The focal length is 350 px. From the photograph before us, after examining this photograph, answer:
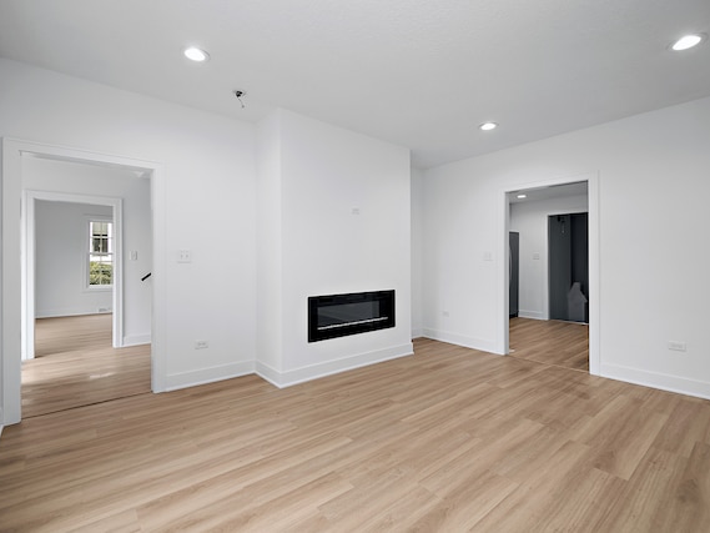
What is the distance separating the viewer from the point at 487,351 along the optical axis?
4.68 meters

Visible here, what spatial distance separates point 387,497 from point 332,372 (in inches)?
78.0

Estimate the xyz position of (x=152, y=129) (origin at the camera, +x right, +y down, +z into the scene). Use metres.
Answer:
(-1.84, -1.25, 3.15)

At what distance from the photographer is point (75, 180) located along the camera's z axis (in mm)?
5029

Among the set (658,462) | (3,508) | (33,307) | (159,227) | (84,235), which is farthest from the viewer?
(84,235)

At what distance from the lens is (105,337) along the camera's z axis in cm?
556

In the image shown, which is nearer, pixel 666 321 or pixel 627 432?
pixel 627 432

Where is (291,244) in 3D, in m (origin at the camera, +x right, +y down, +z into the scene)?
(-0.63, -0.22, 3.42)

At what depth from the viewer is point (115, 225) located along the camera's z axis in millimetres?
5090

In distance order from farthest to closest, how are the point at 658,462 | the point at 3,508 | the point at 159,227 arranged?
the point at 159,227
the point at 658,462
the point at 3,508

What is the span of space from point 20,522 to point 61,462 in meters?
0.55

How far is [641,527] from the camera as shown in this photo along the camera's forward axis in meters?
1.61

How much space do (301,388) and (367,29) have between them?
2926 millimetres

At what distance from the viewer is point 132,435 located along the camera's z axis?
7.92 feet

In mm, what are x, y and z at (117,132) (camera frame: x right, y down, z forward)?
(-2047, -1153, 2985)

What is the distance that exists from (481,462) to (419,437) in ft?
1.40

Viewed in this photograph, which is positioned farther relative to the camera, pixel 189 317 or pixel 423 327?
pixel 423 327

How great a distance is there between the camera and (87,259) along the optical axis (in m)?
8.22

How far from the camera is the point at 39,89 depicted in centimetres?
266

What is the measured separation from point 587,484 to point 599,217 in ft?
9.29

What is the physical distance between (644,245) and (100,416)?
5070mm

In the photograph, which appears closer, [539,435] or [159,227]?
[539,435]

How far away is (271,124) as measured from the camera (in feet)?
11.4
